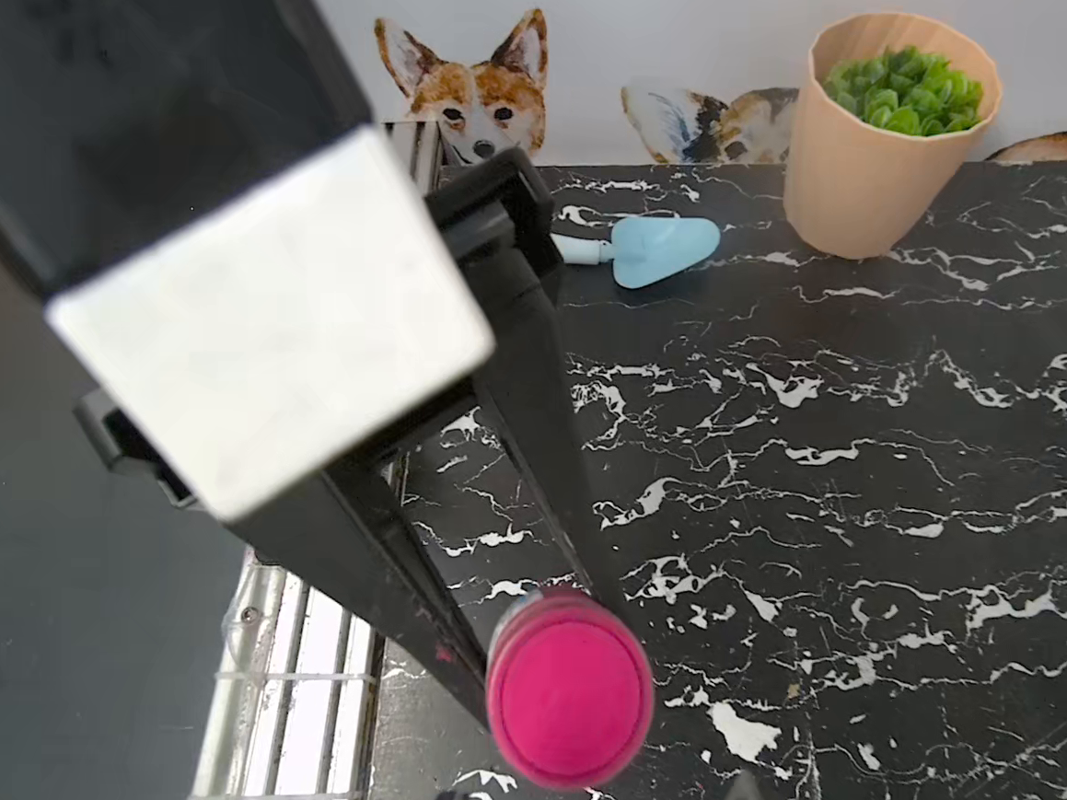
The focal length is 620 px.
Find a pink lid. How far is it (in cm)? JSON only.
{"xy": [572, 686], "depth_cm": 11.9}
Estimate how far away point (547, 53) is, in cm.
53.7
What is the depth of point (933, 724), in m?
0.369
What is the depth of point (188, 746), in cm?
36.2
